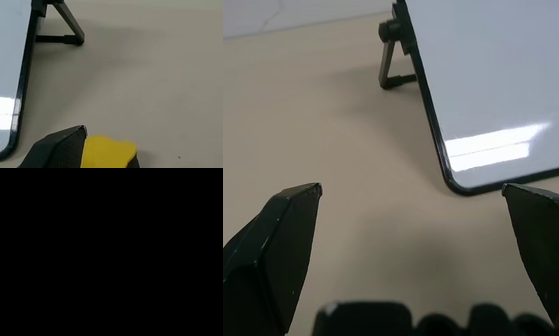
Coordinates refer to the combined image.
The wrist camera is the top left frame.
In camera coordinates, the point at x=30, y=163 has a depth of 3 inches.
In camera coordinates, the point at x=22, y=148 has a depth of 8 inches.
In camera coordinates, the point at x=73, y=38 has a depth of 12 inches.
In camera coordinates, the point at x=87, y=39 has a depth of 13 inches.
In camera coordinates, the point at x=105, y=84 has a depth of 10 inches.
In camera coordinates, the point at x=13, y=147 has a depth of 8 inches.
